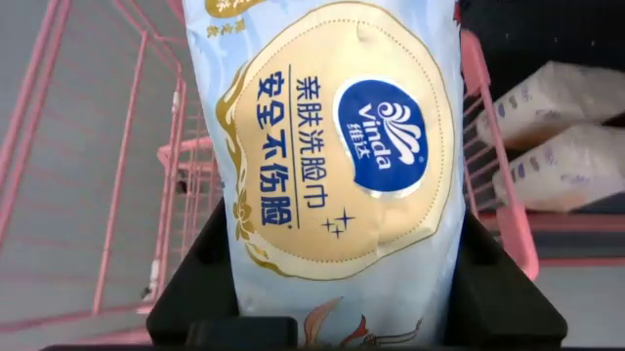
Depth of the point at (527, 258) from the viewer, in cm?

~30.7 cm

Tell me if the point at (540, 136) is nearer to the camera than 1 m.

yes

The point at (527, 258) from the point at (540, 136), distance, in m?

~0.293 m

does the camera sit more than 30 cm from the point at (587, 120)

yes

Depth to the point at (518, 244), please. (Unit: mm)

~319 mm

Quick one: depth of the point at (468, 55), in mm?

~394 mm

